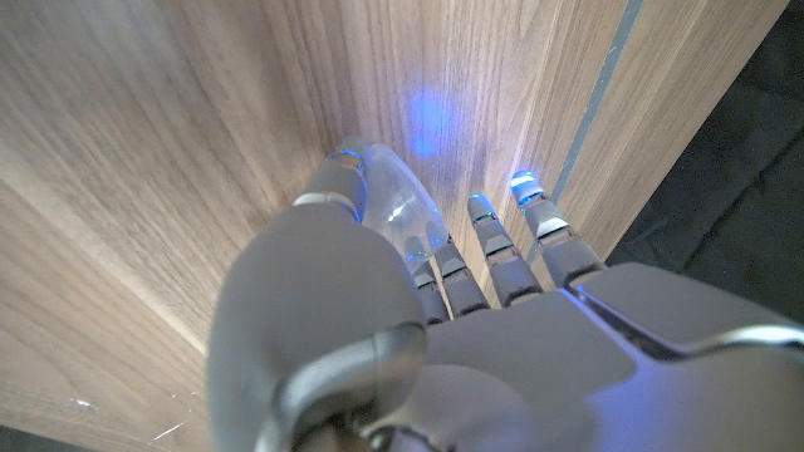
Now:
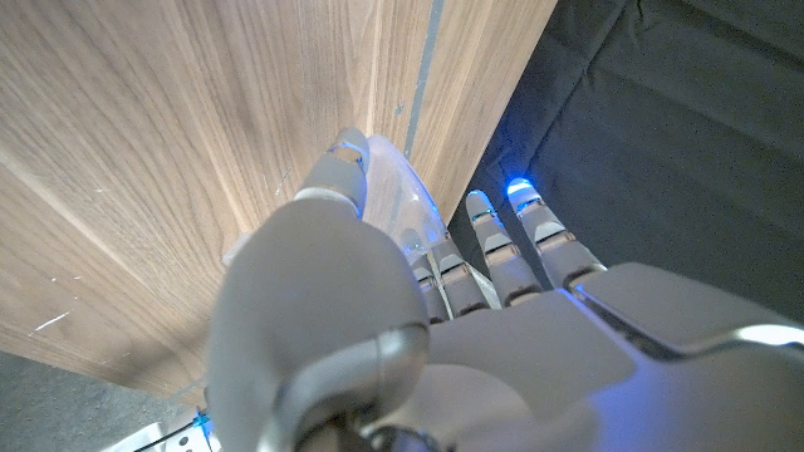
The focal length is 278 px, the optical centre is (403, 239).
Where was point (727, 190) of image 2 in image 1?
out of view
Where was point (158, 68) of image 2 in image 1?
[291, 192]
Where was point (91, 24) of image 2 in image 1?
[233, 161]
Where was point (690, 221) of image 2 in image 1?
out of view
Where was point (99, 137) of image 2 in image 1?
[228, 266]
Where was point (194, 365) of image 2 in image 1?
out of view
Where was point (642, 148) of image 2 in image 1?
out of view
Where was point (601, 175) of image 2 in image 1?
out of view
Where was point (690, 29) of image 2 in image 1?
out of view
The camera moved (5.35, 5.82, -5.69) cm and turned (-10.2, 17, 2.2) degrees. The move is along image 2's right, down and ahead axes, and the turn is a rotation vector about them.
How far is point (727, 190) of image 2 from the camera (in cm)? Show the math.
In image 1: out of view, so can't triangulate
Depth by eye: about 46.2 cm
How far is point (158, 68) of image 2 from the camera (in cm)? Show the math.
In image 1: (291, 192)
Lens distortion: small, but non-square pixels can throw off triangulation
Depth by eye: about 18.9 cm
